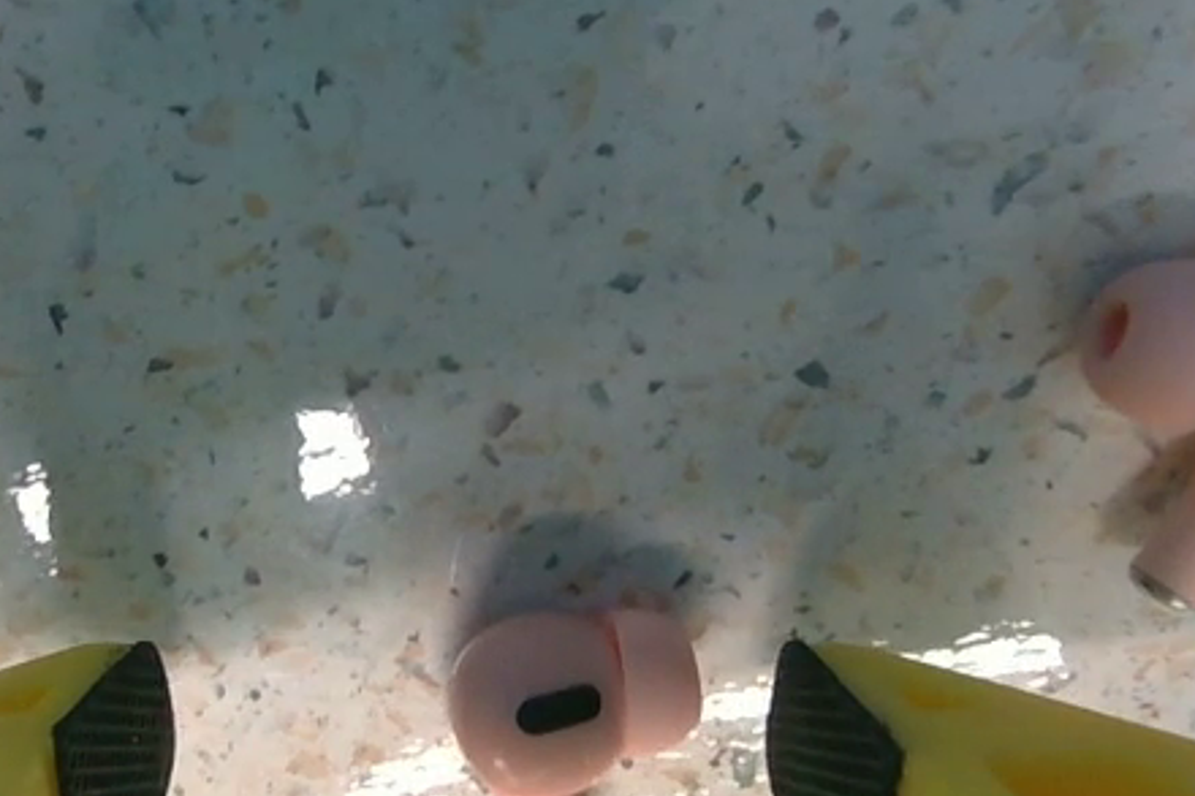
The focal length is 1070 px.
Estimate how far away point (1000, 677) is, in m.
0.10
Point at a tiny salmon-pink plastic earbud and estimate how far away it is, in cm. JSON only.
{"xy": [560, 699], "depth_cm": 8.8}
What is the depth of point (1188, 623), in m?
0.10
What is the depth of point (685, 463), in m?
0.09
